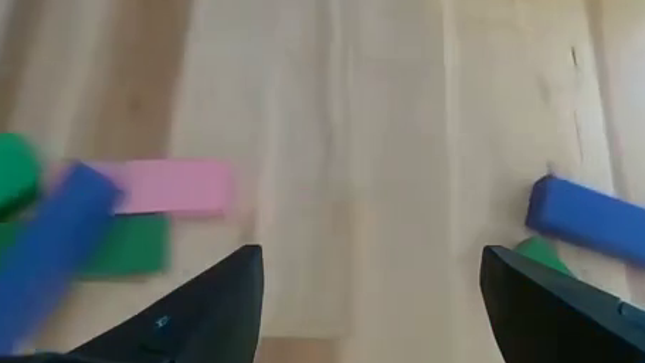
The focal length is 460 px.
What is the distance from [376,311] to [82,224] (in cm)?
12.2

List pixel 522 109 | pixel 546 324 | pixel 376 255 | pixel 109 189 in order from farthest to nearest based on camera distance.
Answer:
pixel 522 109 → pixel 376 255 → pixel 109 189 → pixel 546 324

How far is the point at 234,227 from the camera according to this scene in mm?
206

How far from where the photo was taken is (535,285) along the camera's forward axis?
0.271 feet

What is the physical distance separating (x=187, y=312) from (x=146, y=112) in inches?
6.63

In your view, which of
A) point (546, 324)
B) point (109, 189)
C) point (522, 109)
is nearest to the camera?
point (546, 324)

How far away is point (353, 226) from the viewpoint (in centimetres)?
21.1

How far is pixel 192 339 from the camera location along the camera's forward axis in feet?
0.215

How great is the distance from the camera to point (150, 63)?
0.227 m

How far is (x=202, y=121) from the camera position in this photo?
0.723 ft

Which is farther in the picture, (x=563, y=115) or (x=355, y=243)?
(x=563, y=115)

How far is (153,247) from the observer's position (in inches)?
7.37

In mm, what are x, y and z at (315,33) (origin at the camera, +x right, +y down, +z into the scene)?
(-4, -77, 240)

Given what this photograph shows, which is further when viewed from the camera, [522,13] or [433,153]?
[522,13]

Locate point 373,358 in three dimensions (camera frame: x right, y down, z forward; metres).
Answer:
(0.022, 0.075, 0.195)

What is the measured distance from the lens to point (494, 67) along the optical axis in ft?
0.798

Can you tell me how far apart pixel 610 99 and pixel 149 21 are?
246 mm

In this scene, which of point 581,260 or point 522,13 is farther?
point 522,13

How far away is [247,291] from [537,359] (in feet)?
0.183

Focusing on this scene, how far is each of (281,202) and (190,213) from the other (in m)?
0.040

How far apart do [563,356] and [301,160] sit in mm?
157

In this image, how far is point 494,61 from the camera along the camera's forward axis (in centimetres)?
24.4

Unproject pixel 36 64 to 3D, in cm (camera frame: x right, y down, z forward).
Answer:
(-13.6, -5.5, 22.2)
